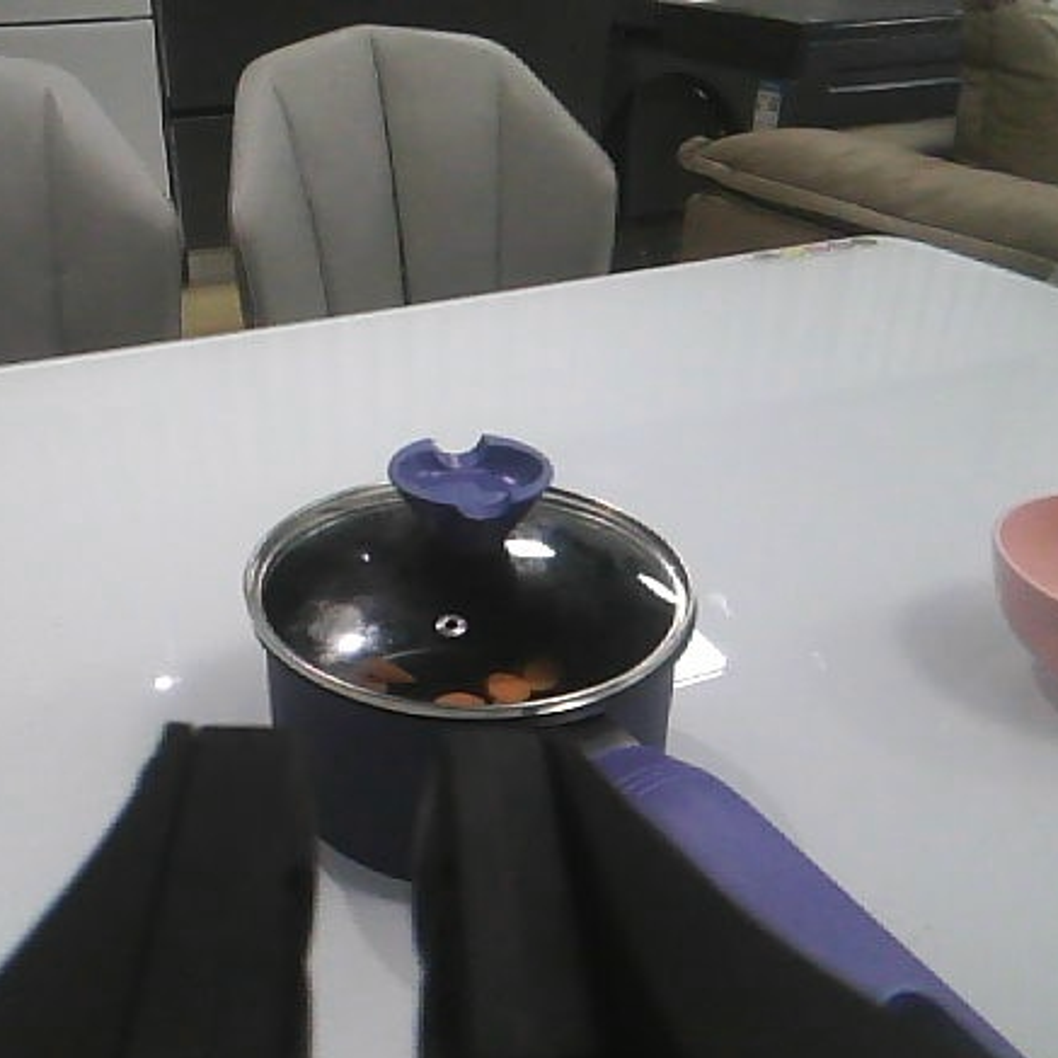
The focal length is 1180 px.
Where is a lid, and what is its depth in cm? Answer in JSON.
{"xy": [499, 604], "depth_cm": 43.4}
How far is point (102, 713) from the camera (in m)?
0.531
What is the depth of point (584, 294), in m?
1.034
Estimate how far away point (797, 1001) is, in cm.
7.3
